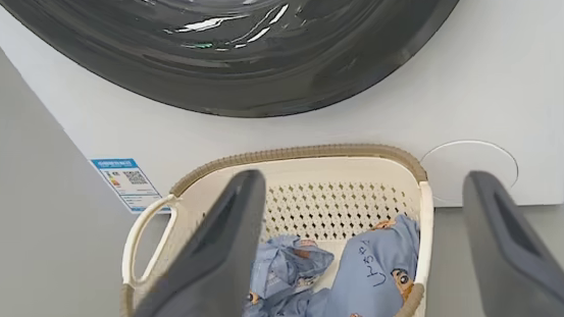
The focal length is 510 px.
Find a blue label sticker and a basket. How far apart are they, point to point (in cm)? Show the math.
Blue label sticker: at (123, 174), depth ≈ 63.1 cm
Basket: at (341, 188), depth ≈ 55.8 cm
Gap in the image plane ≈ 27.1 cm
Depth gap = 63.1 − 55.8 = 7.3 cm
Total distance = √(gap in the image plane² + depth gap²) = √(27.1² + 7.3²) = 28.1 cm
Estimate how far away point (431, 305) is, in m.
0.51
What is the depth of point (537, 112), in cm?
47.1
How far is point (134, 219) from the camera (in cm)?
71.5
